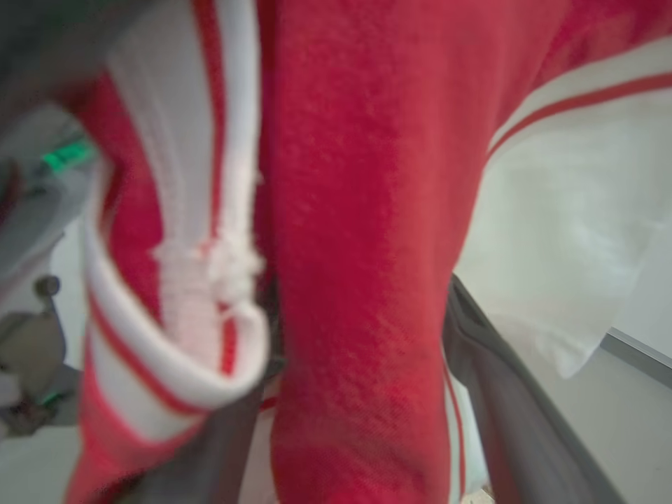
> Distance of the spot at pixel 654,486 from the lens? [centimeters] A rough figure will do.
The spot at pixel 654,486 sits about 49 centimeters away.
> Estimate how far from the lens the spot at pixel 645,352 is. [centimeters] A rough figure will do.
Estimated at 59 centimeters.
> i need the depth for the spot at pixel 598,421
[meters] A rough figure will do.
0.59 meters or so.
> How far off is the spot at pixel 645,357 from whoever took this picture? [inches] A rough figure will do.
That's 24 inches.
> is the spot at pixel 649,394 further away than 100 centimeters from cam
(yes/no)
No
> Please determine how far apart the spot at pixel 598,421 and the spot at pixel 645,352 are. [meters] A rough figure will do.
Around 0.16 meters, point to point.
